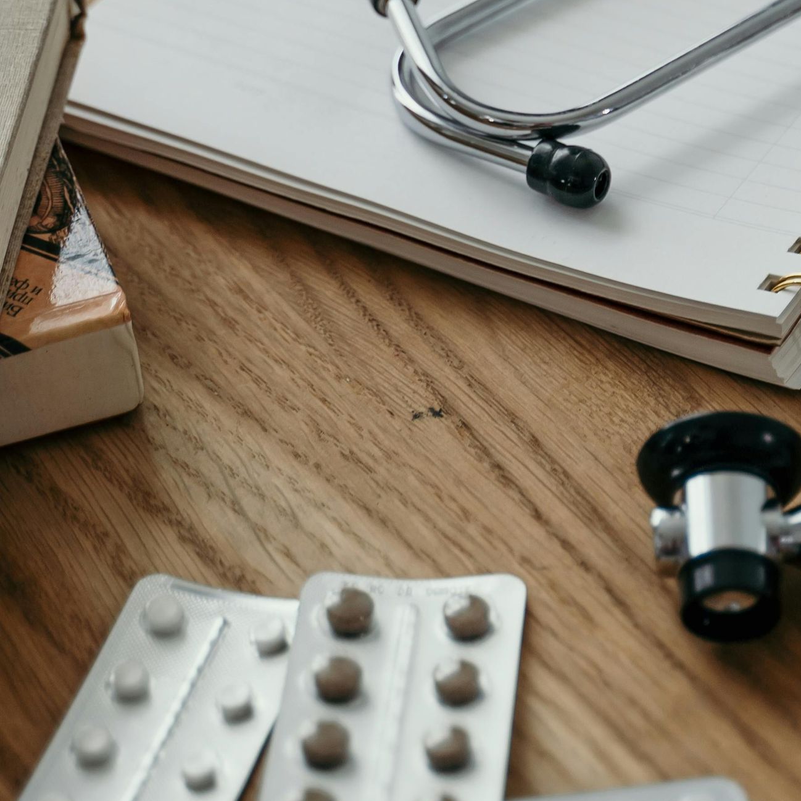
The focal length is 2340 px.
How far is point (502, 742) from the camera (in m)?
0.354
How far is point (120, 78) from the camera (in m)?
0.438
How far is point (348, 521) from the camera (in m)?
0.384
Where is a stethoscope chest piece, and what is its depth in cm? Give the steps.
Pixel: (724, 516)
Edge pixels: (720, 411), (725, 642)
Apparent size = sqrt((725 - 720)**2 + (642 - 411)**2) = 231 px
True size ~ 3.6 cm
Depth = focal length * true size / apparent size = 2340 * 3.6 / 231 = 36.5 cm
